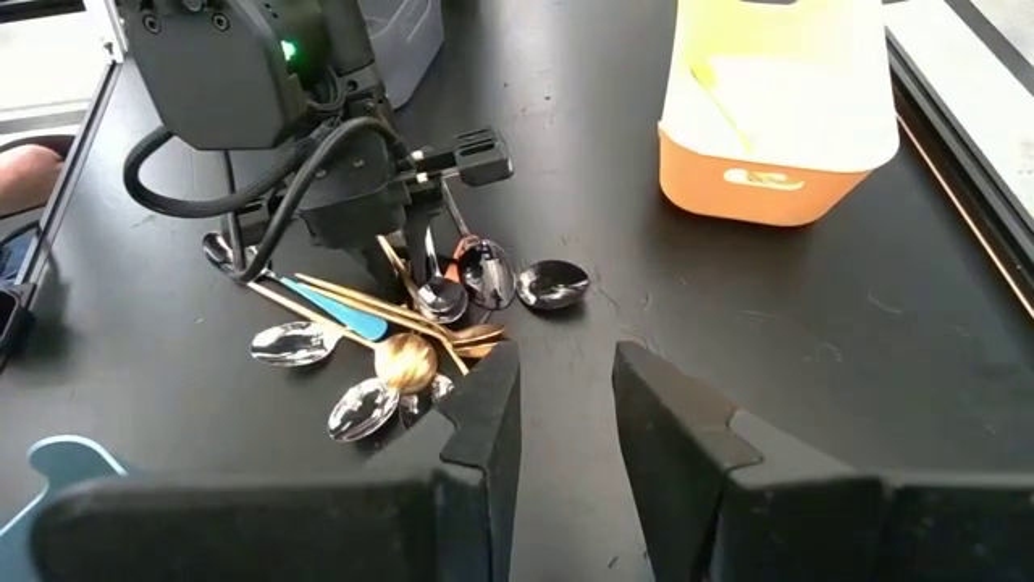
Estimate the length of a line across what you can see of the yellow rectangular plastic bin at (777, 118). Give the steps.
True span ≈ 14.8 cm
Opposite edges: (663, 113), (894, 113)
Span in the image = 894 - 663 = 231 px
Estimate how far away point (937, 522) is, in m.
0.03
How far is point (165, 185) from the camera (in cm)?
48.3
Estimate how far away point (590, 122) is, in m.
0.48
